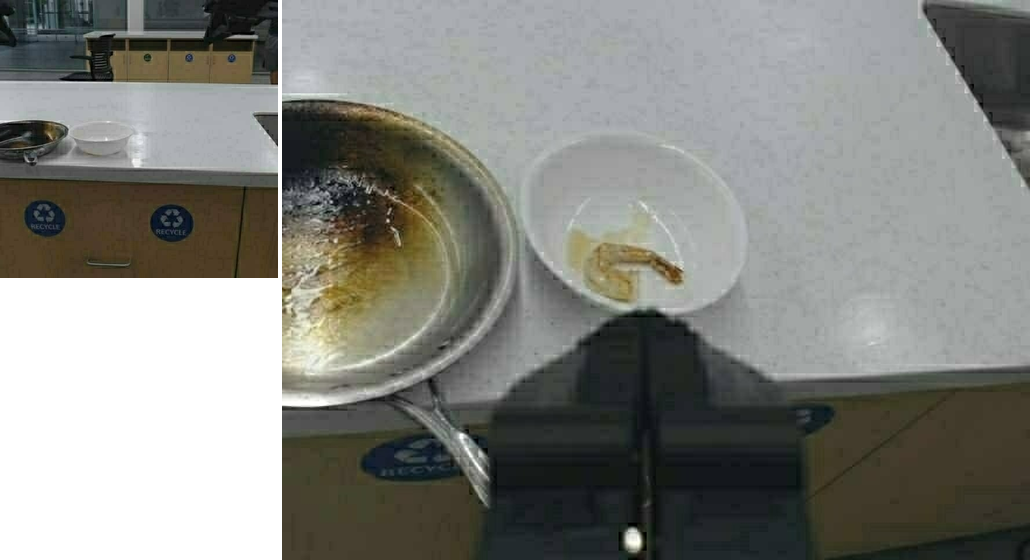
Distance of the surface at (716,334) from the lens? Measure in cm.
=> Approximately 54.0 cm.
